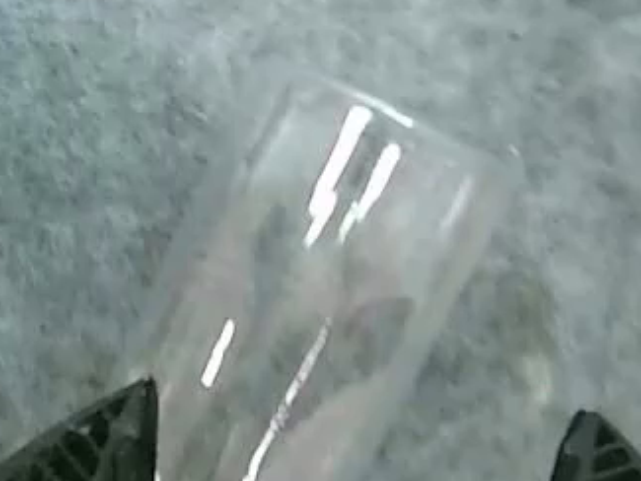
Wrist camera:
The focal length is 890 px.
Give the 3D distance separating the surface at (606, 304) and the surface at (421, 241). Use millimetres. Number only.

36

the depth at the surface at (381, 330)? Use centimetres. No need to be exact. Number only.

16

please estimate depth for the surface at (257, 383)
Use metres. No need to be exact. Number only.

0.16

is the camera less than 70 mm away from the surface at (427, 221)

Nope

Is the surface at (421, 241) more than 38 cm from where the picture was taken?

Nope

